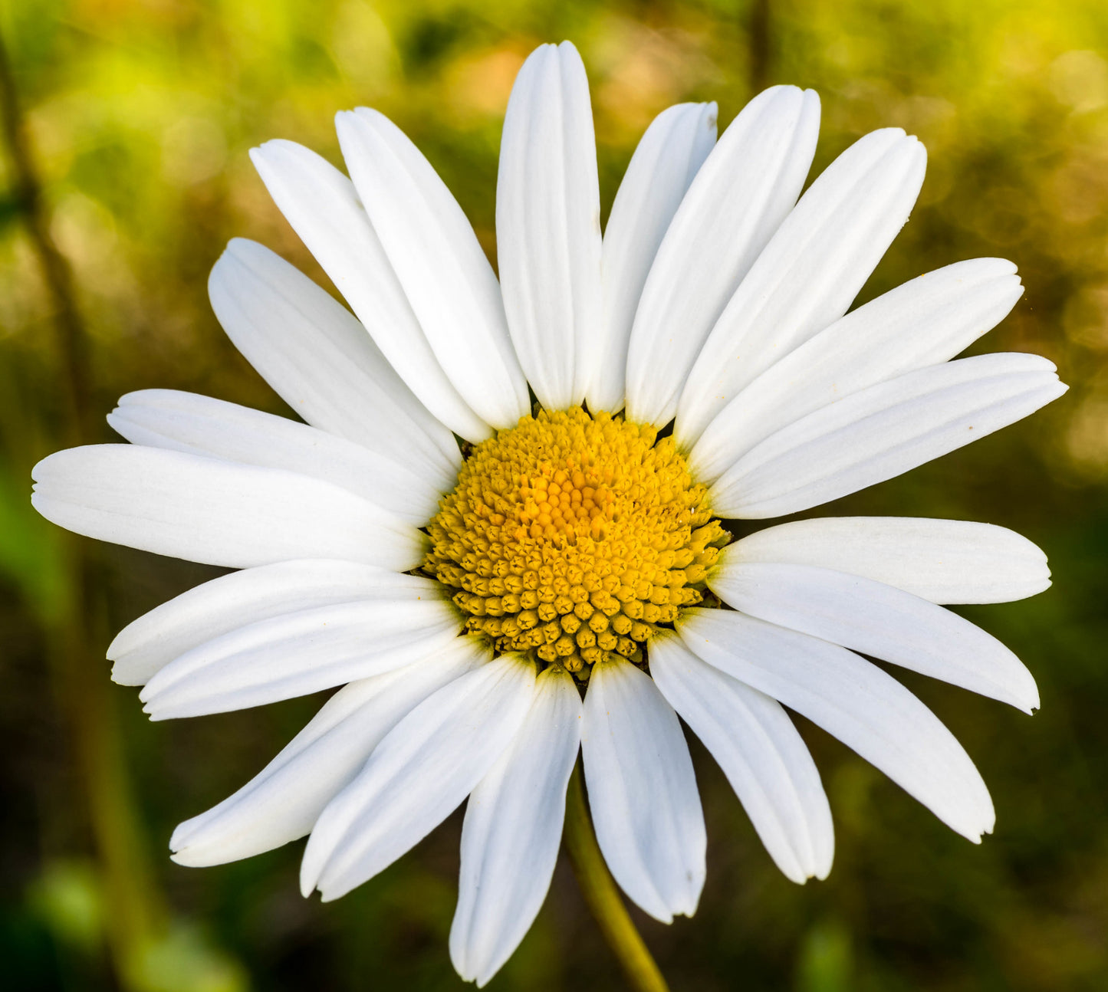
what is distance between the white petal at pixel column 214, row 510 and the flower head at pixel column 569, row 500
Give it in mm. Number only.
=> 17
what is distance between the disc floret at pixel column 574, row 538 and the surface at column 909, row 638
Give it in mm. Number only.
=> 18
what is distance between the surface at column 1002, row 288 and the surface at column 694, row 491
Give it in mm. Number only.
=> 18
